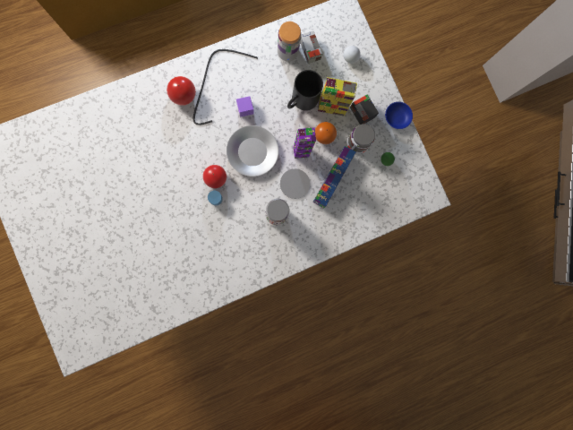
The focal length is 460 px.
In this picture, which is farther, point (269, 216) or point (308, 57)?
point (308, 57)

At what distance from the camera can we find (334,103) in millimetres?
1334

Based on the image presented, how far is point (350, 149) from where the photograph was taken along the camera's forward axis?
4.495 feet

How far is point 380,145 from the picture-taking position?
1.426 m

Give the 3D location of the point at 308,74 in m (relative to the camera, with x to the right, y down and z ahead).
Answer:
(0.065, -0.413, 1.348)

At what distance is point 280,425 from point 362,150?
1.489 meters

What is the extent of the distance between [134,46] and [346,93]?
4.999ft

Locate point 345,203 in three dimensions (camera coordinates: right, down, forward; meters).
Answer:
(0.181, -0.035, 1.403)

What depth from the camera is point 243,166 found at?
1.390 m

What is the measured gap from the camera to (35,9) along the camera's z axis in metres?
2.334

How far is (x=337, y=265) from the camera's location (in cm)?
228.7

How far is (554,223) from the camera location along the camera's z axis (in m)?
2.363

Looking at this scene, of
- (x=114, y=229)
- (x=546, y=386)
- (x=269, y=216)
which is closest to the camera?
(x=269, y=216)

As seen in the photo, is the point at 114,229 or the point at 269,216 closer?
the point at 269,216

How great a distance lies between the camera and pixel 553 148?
2.402 meters

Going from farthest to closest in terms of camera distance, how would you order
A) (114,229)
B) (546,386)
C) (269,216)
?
1. (546,386)
2. (114,229)
3. (269,216)

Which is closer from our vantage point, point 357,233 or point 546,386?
point 357,233

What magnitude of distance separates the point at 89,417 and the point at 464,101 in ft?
7.967

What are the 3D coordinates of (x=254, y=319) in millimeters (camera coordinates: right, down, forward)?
(-154, 509, 2242)

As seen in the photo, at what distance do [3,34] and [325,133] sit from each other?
1.907 metres

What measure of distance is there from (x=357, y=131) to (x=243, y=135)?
346mm

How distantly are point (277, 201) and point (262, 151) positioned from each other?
0.208m

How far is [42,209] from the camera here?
53.46 inches
